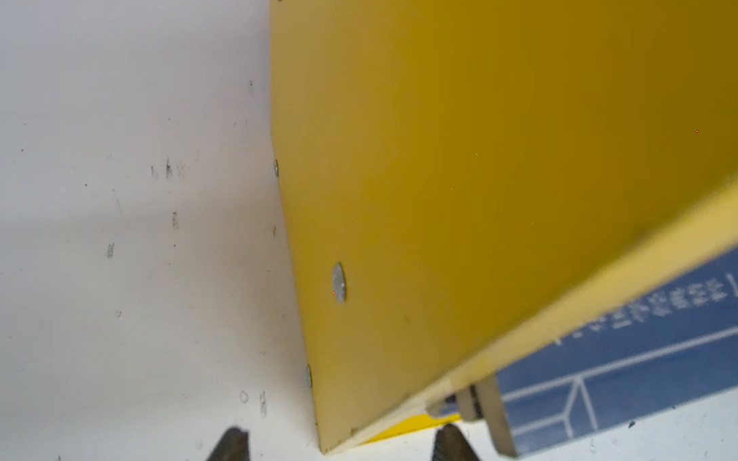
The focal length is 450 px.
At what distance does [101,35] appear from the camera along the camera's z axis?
334 mm

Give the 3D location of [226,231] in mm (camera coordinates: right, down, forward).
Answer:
(-91, 0, 286)

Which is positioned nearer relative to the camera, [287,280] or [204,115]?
[287,280]

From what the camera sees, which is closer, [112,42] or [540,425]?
[540,425]

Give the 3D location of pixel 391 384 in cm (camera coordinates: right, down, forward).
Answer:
(0.4, 3.0, 9.9)

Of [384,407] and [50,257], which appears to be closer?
[384,407]

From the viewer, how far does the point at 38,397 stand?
230 mm

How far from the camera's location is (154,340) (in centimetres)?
25.2

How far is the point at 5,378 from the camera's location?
0.231 meters

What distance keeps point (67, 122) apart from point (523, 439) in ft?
1.093

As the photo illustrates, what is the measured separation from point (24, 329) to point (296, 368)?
0.149 metres

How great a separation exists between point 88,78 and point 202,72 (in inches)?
3.20

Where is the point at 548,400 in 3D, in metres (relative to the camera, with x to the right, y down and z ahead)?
(0.033, 0.029, 0.091)

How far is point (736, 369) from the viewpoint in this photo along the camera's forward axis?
104 millimetres

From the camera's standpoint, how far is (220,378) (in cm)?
25.1

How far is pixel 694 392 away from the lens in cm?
10.0

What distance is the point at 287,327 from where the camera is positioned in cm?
26.9

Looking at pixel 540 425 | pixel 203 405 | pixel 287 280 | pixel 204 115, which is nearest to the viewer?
pixel 540 425

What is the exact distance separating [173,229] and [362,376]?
199mm

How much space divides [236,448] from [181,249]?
21.1 cm

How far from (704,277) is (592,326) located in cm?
3.3

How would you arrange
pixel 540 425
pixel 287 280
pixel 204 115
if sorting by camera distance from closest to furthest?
pixel 540 425 → pixel 287 280 → pixel 204 115

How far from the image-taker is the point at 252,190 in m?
0.302
